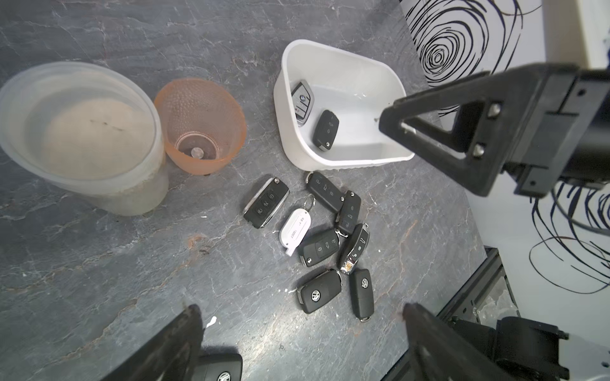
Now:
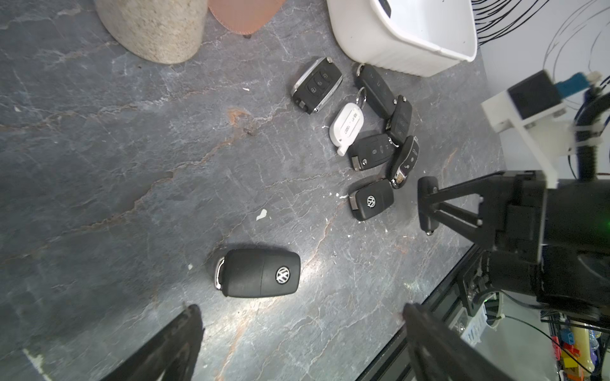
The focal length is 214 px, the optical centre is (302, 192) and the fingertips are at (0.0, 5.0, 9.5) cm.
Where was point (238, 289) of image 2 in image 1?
out of view
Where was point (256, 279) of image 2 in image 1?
out of view
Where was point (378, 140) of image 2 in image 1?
[324, 238]
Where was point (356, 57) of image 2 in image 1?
[305, 169]
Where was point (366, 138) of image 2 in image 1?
[313, 236]
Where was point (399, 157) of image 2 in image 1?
[348, 246]
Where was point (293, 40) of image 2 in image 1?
[248, 166]
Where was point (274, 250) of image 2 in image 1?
[219, 355]
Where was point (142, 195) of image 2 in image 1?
[110, 323]
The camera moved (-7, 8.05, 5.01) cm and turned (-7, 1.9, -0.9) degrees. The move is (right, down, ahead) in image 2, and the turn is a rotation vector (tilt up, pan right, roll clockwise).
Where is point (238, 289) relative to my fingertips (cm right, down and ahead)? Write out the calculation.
Match in image 1: out of view, so can't triangulate
Depth ≈ 15.6 cm
Right of the camera ≈ -4.6 cm
Down from the camera ≈ 6.6 cm
From the fingertips = (right, down, depth) - fingertips = (-4.6, 6.6, 15.6) - (0.0, 5.0, 9.5) = (-4.6, 1.6, 6.1) cm
Between the fingers? no
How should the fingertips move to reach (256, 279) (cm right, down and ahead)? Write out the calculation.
Match in image 1: out of view, so can't triangulate
Depth ≈ 16.2 cm
Right of the camera ≈ -3.5 cm
Down from the camera ≈ 6.2 cm
From the fingertips = (right, down, depth) - fingertips = (-3.5, 6.2, 16.2) - (0.0, 5.0, 9.5) = (-3.5, 1.2, 6.7) cm
Between the fingers? no
